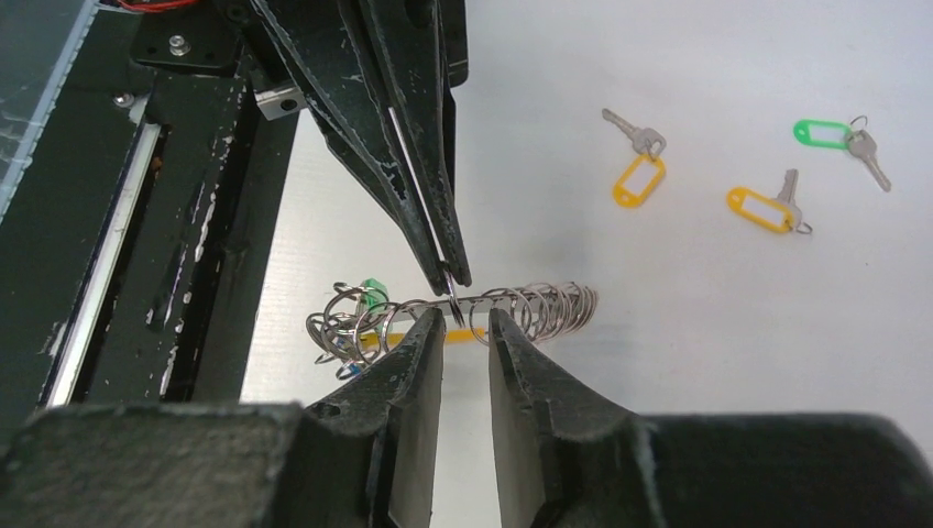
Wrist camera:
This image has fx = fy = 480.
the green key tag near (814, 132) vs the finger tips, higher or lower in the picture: higher
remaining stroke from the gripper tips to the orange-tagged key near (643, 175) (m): 0.182
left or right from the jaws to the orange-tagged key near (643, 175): right
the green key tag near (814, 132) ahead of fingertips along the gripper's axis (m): 0.230
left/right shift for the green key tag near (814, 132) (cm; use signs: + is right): 27.4
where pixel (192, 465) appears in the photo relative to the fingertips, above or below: below
